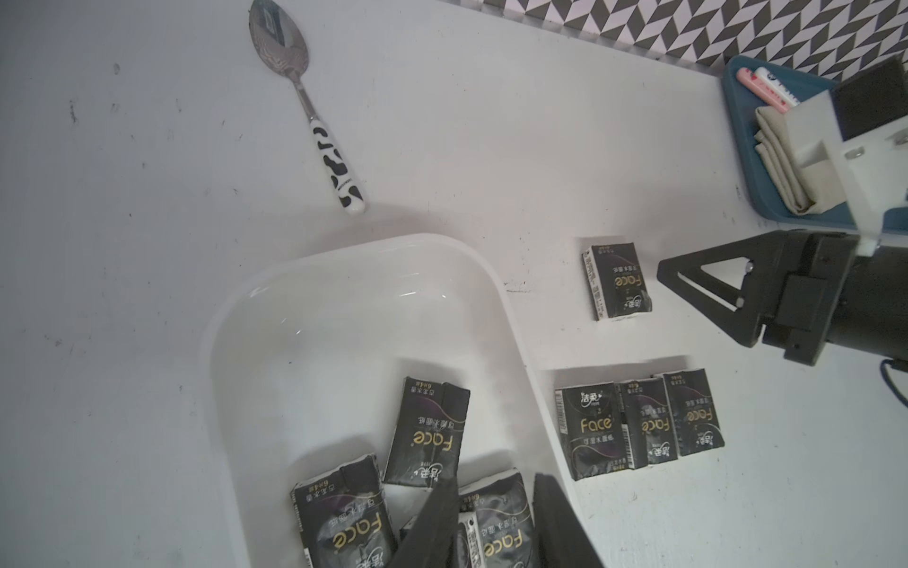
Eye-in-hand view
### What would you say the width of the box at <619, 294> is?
I'd estimate 2in.

